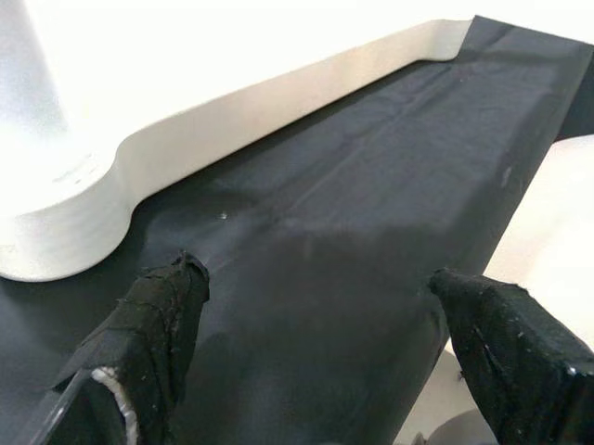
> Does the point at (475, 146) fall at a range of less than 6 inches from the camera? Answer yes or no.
No
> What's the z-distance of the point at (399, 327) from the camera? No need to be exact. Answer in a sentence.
The estimated depth of the point at (399, 327) from the camera is 6 inches.
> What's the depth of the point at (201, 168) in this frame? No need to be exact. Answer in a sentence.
By my estimate, the point at (201, 168) is 7 inches from the camera.
